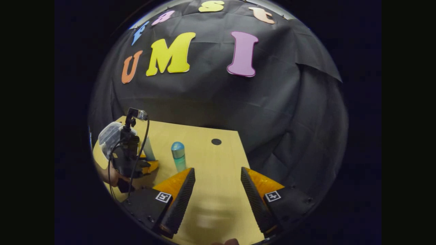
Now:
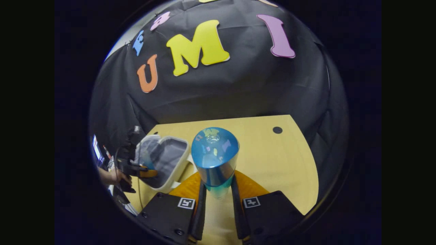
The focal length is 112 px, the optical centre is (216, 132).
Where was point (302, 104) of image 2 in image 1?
[250, 122]
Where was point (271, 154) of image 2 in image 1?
[198, 160]
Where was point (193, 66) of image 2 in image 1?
[161, 71]
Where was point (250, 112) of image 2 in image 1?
[197, 122]
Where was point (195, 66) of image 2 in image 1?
[162, 71]
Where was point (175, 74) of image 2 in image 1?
[146, 74]
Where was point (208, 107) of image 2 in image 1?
[162, 110]
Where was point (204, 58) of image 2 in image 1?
[170, 66]
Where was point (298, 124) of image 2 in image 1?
[243, 140]
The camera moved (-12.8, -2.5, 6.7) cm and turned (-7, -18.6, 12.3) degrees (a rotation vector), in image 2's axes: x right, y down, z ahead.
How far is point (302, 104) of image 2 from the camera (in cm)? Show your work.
In image 1: (250, 122)
Lens distortion: too large to triangulate
Depth ≈ 54.0 cm
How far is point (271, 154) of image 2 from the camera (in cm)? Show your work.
In image 1: (198, 160)
Lens distortion: too large to triangulate
Depth ≈ 41.8 cm
